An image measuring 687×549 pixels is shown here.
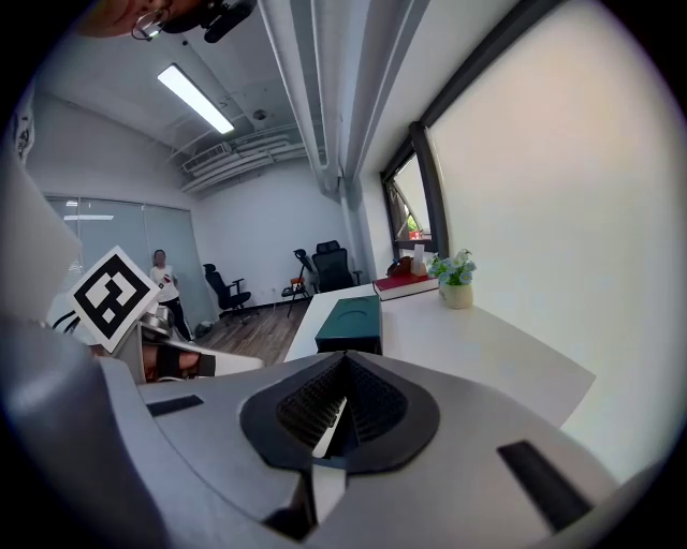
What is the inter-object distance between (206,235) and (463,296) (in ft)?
13.39

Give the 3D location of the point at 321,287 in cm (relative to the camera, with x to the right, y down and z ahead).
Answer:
(-33.6, 20.0, 221.2)

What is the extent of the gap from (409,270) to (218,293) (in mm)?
3119

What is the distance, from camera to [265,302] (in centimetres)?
311.3

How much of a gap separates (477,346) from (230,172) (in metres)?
3.62

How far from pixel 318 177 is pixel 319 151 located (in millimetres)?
782

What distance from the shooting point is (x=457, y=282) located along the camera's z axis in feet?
1.47

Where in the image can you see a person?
(163, 277)

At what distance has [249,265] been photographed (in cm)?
293.6

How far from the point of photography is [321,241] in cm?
292.7

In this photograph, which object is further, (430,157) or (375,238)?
(375,238)

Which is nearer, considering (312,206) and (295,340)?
(295,340)

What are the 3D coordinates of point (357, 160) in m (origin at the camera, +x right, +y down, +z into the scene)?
(0.152, -1.425, 1.791)

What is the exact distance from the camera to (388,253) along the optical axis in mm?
1949

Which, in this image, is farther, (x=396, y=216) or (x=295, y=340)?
(x=396, y=216)

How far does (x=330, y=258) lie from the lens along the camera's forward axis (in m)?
2.33

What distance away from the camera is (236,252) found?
112.66 inches

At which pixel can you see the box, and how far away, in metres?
[353,322], 0.399 metres

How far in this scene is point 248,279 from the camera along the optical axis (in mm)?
2990
